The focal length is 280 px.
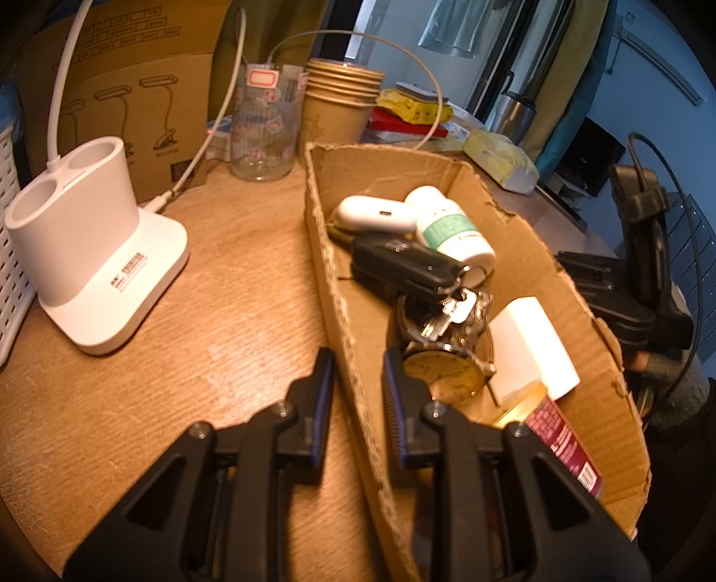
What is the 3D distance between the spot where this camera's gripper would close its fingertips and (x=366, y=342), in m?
0.017

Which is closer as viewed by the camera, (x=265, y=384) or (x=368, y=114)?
(x=265, y=384)

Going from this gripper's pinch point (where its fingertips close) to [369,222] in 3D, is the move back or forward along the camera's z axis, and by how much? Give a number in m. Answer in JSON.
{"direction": "forward", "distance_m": 0.031}

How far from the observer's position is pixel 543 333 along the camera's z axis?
0.385 ft

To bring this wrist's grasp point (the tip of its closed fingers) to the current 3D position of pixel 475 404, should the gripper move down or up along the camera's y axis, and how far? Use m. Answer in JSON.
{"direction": "down", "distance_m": 0.028}

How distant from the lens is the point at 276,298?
0.152 m

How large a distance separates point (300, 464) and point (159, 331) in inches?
4.22

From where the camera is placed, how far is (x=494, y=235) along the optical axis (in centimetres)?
16.9

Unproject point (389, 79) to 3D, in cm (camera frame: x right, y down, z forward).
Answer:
(30.4, -188.6, 193.0)

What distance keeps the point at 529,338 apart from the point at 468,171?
134 millimetres

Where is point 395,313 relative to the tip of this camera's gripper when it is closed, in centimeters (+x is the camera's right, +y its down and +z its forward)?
(2.1, -2.3, 0.8)

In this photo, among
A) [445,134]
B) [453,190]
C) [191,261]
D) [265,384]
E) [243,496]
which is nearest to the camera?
[243,496]

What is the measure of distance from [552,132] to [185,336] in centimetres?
129.5

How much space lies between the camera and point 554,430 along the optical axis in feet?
0.251

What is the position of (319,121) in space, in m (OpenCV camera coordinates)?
(-0.032, -0.150, 0.212)

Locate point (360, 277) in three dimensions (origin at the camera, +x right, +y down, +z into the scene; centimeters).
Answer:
(0.3, -0.8, 17.2)

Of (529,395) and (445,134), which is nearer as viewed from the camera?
(529,395)

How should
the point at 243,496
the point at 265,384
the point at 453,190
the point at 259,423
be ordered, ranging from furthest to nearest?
the point at 453,190, the point at 265,384, the point at 259,423, the point at 243,496

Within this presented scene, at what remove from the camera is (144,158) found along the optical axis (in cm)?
14.8

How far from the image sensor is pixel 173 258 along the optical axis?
0.135 m

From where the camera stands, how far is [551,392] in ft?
0.326

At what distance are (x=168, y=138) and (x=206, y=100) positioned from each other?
41mm

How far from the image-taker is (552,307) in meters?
0.129

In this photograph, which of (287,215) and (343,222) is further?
(287,215)

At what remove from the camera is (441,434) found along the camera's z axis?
6.9cm

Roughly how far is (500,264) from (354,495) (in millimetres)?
161

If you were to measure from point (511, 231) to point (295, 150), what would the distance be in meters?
0.214
